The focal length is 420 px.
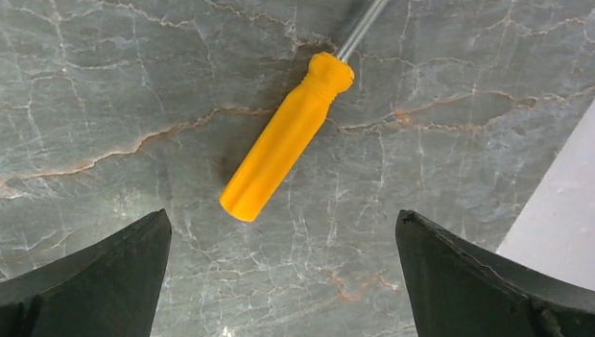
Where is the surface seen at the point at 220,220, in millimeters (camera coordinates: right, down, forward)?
(-33, 22, 174)

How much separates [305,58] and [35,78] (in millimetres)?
89

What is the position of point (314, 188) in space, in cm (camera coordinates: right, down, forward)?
(0.7, 0.9, 18.0)

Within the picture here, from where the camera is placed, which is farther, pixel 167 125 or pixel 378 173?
pixel 378 173

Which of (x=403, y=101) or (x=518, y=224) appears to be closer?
(x=403, y=101)

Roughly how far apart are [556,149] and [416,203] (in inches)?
3.11

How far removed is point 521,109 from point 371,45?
86 millimetres

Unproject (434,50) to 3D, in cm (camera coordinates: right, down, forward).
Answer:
(5.4, -4.7, 16.5)

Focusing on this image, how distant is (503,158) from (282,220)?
11.3 cm

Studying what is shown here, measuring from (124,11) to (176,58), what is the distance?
0.021 metres

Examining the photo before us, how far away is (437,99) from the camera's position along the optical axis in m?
0.177

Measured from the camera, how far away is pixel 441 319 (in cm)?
10.7

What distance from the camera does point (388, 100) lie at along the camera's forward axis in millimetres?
170

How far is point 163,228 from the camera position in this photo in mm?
141

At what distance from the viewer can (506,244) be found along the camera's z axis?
23.8 centimetres

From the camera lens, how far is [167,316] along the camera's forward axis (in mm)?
191

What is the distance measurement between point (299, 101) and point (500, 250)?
16.5 cm

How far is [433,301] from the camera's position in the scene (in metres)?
0.113

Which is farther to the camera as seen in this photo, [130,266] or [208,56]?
[208,56]

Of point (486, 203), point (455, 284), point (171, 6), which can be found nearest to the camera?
point (455, 284)

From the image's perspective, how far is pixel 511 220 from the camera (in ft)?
0.755

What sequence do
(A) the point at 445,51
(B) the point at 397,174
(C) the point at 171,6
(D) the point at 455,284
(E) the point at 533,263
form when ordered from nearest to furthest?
(D) the point at 455,284 < (C) the point at 171,6 < (A) the point at 445,51 < (B) the point at 397,174 < (E) the point at 533,263

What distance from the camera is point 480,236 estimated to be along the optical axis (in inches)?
9.03
